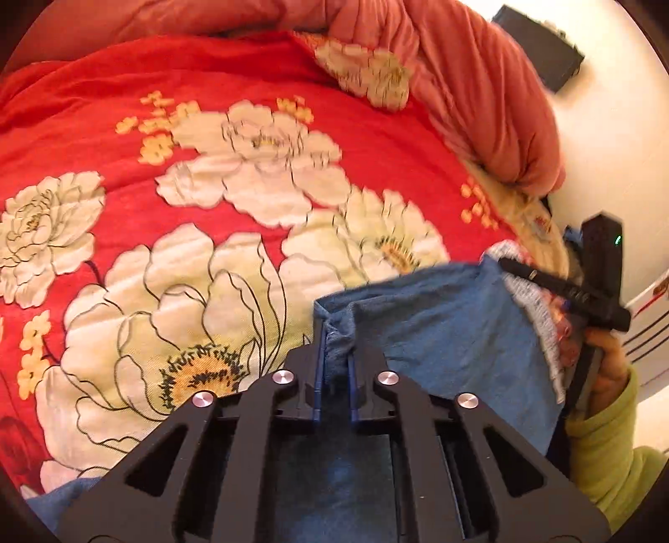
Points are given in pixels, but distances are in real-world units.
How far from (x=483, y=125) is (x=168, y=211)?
54.1cm

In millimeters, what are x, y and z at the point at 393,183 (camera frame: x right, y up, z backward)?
(62, 86, -252)

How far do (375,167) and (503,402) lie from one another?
0.248 m

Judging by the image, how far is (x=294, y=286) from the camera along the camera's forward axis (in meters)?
0.142

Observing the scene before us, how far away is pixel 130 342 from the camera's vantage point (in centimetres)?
8.8

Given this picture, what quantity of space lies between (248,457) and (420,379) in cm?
11.0

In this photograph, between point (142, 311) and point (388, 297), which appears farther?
point (388, 297)

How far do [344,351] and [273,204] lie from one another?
0.363 feet

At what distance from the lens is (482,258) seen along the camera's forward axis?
0.224 metres

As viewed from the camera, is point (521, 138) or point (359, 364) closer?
point (359, 364)

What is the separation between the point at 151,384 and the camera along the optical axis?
8.4 cm

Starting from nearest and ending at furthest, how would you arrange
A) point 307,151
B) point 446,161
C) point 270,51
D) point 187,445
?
1. point 187,445
2. point 307,151
3. point 270,51
4. point 446,161

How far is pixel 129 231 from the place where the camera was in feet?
0.375

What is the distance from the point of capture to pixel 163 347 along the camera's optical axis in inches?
3.75

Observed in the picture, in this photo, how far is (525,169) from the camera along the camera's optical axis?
1.455 feet

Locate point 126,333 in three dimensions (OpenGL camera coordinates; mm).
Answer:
(-97, -31, -89)

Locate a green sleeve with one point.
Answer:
(614, 455)

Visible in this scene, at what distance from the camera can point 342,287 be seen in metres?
0.154
